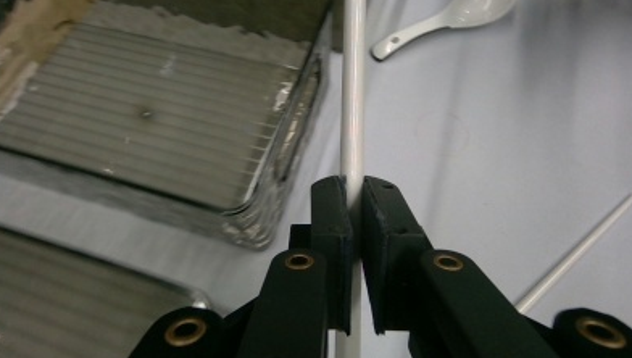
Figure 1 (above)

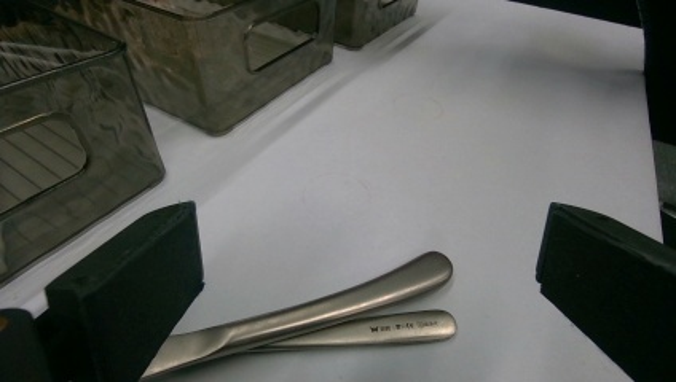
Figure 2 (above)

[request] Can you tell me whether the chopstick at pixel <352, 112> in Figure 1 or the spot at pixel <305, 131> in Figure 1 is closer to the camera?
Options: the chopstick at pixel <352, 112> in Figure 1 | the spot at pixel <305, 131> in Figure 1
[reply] the chopstick at pixel <352, 112> in Figure 1
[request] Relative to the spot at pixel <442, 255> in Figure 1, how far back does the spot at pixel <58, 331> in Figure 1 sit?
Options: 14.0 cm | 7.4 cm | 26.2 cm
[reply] 14.0 cm
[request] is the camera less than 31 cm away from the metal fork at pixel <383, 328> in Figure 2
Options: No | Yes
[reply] Yes
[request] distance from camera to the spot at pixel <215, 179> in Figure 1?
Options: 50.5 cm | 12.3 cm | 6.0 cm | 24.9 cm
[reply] 24.9 cm
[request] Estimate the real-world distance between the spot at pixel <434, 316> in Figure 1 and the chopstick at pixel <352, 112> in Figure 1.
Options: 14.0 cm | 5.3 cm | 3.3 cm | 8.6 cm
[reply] 5.3 cm
